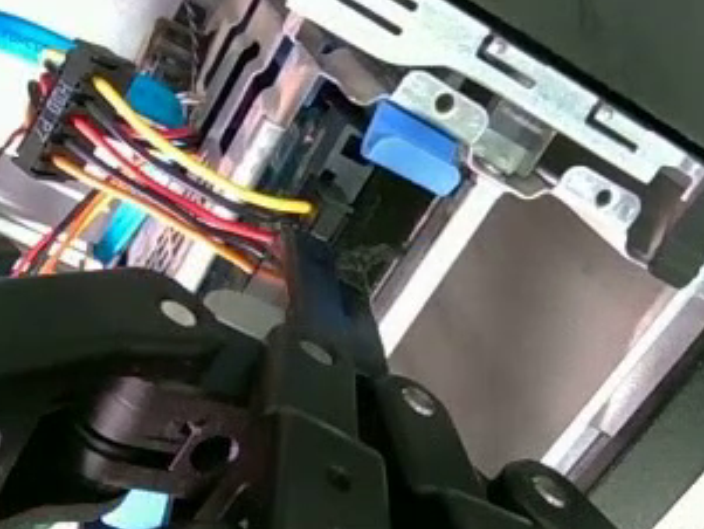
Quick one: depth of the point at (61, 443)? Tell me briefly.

10.5 centimeters, roughly.

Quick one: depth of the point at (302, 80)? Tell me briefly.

17.6 centimeters, roughly.

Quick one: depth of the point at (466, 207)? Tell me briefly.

17.7 centimeters, roughly.

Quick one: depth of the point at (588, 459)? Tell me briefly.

18.7 centimeters, roughly.

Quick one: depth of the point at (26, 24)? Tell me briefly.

18.1 centimeters, roughly.

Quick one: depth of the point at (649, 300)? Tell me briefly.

20.4 centimeters, roughly.

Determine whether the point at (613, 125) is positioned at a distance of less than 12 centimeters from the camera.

No

